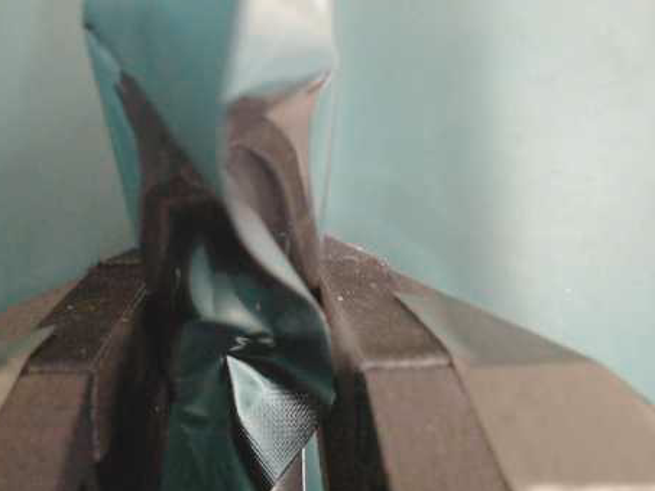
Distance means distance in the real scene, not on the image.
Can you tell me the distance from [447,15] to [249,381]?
6.6 centimetres

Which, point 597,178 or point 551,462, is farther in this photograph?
point 597,178

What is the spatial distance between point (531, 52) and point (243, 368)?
0.067m

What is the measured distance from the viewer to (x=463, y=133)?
0.144 meters

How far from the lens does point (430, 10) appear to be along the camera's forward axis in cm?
14.6

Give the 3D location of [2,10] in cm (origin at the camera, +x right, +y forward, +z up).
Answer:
(-5.1, 14.0, 3.7)

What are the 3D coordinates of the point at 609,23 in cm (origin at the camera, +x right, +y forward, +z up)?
(4.5, 14.7, 3.5)

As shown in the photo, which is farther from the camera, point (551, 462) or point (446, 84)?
point (446, 84)

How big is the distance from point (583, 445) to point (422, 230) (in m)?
0.070

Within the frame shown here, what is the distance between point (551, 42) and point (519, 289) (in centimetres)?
4.0

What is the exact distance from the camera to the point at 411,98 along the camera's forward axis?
0.475 ft

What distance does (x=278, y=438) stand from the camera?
13.1 centimetres

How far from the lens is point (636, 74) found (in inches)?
5.79

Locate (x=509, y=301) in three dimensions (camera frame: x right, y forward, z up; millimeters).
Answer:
(27, 141, -8)

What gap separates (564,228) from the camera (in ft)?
0.470

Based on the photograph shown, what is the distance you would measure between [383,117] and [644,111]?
4.1cm

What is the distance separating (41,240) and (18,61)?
29mm

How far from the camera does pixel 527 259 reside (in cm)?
14.2

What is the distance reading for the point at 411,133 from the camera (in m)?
0.145

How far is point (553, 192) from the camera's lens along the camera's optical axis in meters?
0.144
